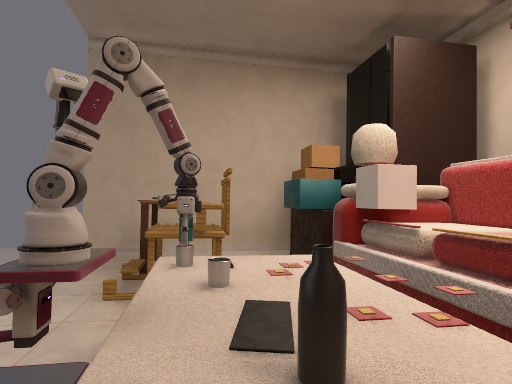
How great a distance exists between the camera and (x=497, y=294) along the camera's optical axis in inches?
54.46

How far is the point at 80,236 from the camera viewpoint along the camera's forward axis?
82.7cm

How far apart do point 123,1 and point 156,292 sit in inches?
158.64

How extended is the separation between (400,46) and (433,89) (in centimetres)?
62.5

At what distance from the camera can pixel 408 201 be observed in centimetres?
257.3

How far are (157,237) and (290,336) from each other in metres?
1.986

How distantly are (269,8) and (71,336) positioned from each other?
155.36 inches

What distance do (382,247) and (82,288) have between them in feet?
8.514

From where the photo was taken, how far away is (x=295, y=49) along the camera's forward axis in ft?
16.331

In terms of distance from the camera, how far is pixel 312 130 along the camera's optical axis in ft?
17.376

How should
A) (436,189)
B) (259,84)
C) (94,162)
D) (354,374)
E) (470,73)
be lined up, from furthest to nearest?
(259,84)
(94,162)
(470,73)
(436,189)
(354,374)

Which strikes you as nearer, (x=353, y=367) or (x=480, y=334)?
(x=353, y=367)

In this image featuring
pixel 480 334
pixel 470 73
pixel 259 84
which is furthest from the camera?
pixel 259 84

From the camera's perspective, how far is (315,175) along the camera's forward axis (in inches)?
165.37

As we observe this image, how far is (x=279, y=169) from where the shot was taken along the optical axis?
16.983ft

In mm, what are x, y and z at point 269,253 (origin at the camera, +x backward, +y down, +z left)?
(-4816, 934, -205)

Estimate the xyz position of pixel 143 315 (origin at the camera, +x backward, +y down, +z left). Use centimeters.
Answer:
(-87.1, 33.9, 30.9)

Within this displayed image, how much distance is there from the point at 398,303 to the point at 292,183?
8.456 feet

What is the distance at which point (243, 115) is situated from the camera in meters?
5.088

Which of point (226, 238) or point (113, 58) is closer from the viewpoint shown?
point (113, 58)

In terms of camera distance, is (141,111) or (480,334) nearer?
(480,334)

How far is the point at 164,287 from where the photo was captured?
3.772 feet

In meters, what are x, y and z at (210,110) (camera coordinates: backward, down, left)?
(-4.993, -1.283, 0.716)
